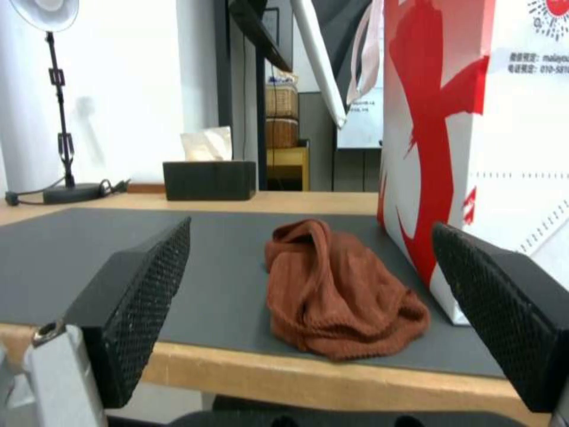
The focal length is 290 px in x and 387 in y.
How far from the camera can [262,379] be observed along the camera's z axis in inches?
10.13

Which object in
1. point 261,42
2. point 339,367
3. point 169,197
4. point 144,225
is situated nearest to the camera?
point 339,367

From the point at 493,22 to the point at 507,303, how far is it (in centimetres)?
22.2

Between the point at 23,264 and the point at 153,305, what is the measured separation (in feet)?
1.579

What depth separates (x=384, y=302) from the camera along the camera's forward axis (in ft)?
0.854

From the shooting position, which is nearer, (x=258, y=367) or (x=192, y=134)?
(x=258, y=367)

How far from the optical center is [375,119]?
2.300 metres

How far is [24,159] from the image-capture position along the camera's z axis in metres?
1.123

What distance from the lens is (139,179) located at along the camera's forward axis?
1.022 metres

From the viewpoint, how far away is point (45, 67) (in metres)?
1.039

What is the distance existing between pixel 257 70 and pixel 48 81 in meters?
0.792

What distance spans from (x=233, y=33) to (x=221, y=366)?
97.9 cm

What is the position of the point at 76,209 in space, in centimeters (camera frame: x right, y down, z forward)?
(-51.8, -1.0, 70.8)

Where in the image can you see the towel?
(337, 290)

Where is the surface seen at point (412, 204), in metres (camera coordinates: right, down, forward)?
(0.160, -0.010, 0.367)

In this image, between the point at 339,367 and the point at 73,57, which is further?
the point at 73,57

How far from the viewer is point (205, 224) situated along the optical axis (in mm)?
594

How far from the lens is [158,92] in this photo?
3.147ft
